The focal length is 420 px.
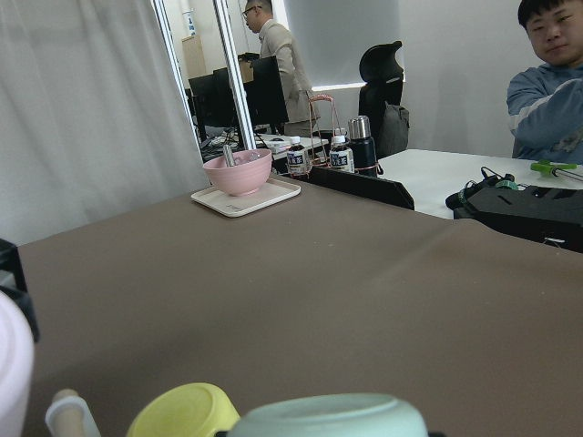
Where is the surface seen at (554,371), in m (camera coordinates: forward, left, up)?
(0.405, -0.252, -0.149)

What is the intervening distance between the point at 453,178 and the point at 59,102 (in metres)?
1.444

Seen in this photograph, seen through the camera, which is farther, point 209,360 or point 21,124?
point 21,124

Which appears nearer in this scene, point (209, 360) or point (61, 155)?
point (209, 360)

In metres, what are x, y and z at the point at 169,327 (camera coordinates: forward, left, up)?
(0.607, 0.177, -0.159)

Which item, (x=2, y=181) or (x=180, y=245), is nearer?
(x=180, y=245)

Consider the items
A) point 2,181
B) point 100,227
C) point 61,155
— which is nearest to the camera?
point 100,227

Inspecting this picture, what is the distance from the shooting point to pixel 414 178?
1.355 meters

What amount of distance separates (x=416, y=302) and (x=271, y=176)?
32.65 inches

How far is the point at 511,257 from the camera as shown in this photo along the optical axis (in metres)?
0.614

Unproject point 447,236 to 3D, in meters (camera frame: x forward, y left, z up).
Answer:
(0.714, -0.263, -0.032)

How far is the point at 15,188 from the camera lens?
1.551 metres

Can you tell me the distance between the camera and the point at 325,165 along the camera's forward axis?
48.67 inches

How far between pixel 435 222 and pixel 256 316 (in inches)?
15.21

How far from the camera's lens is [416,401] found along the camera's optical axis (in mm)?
403

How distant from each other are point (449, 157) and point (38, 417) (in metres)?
1.408

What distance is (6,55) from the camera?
1.484 meters

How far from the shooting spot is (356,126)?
1.168 meters

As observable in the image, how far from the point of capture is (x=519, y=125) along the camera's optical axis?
4.295ft

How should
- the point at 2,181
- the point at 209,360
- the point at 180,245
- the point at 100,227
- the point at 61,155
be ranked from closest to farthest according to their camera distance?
1. the point at 209,360
2. the point at 180,245
3. the point at 100,227
4. the point at 2,181
5. the point at 61,155

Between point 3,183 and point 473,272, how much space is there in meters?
1.617

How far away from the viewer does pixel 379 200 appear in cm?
94.0

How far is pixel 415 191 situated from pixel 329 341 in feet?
2.718
